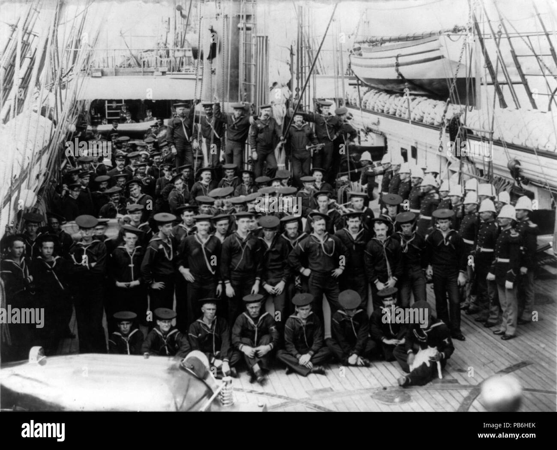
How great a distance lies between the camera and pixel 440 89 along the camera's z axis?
31.3ft

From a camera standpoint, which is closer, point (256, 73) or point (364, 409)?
point (364, 409)

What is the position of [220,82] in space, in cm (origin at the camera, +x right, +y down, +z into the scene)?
(-89, -219, 977)

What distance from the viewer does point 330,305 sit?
716cm

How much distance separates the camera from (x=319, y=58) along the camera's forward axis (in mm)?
9695

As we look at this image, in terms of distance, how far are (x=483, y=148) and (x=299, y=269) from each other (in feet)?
11.7

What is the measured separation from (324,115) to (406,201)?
183 centimetres

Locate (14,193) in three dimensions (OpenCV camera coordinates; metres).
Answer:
(-3.14, -0.37, 7.56)

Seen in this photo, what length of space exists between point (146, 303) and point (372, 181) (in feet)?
13.7

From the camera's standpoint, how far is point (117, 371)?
21.4 ft

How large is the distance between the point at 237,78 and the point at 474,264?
14.6 ft

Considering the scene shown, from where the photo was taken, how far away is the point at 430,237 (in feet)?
24.5

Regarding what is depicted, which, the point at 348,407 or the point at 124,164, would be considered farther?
the point at 124,164

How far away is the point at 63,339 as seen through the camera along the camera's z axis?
730cm

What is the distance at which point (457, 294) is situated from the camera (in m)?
7.45

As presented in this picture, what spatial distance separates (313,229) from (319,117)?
2525mm

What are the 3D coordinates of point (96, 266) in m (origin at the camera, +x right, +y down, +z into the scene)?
(-1.96, 0.45, 6.85)

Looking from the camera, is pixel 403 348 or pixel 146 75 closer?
pixel 403 348

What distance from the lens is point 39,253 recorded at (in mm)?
6754

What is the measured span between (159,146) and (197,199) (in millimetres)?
2463

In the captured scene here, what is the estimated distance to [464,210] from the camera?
8180 mm
